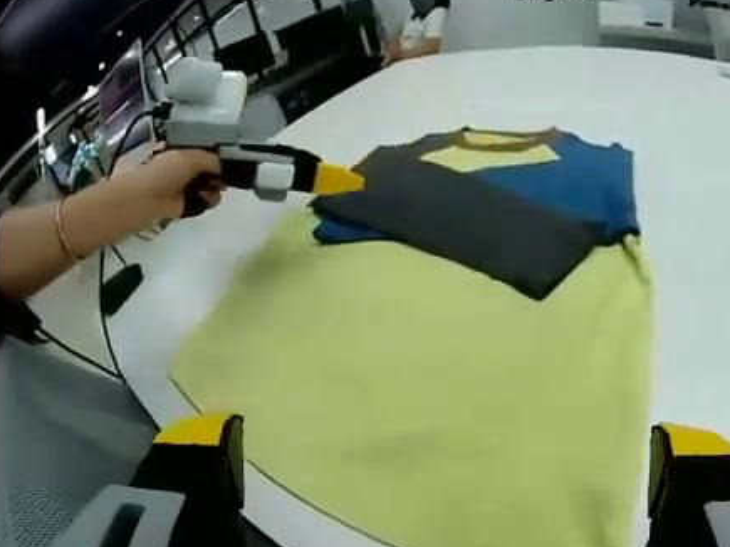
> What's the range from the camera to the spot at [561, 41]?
182.4 cm.
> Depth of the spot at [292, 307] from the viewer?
29.6 cm.
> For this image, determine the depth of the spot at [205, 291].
37.4 cm.
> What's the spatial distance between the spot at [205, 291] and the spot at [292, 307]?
14.4 cm.
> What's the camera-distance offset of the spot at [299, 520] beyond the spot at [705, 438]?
10.6 cm.
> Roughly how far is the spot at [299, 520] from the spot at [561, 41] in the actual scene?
279.6 cm.
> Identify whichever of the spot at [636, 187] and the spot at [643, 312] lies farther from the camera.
The spot at [636, 187].
